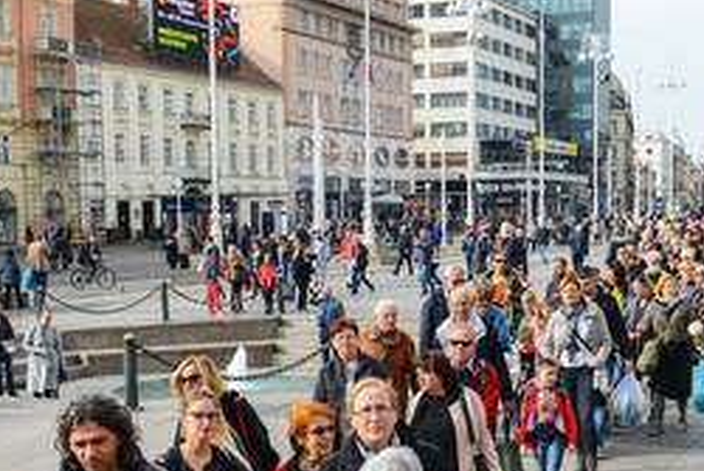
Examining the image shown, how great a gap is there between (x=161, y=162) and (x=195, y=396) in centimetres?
6795

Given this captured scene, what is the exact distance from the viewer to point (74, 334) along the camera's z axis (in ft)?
68.0

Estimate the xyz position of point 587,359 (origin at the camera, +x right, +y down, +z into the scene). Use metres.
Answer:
(1.88, 0.99, 10.25)

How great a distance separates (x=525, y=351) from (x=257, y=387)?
20.8 ft

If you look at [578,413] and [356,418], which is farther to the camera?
[578,413]

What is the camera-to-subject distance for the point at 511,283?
16.4m

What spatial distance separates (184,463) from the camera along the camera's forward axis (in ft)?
17.8

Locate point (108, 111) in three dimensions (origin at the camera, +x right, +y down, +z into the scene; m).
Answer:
(-12.51, -6.31, 67.84)

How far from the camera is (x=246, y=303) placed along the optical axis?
107ft

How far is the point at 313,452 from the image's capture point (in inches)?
212

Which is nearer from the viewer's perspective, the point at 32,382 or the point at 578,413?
the point at 578,413

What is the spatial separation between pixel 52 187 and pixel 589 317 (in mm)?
55784

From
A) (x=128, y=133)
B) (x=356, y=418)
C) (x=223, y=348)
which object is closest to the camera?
(x=356, y=418)

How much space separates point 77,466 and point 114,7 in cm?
7251

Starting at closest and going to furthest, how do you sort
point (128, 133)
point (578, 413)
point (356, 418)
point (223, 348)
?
point (356, 418), point (578, 413), point (223, 348), point (128, 133)

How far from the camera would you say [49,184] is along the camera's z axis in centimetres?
6341

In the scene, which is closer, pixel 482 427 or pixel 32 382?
pixel 482 427

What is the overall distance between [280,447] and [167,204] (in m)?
61.8

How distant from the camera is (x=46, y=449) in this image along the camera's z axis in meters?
12.2

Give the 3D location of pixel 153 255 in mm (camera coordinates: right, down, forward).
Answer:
(-8650, 902, 57014)

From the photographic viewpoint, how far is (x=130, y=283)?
38.2 meters

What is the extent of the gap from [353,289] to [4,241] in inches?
1257

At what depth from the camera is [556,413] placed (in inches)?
364
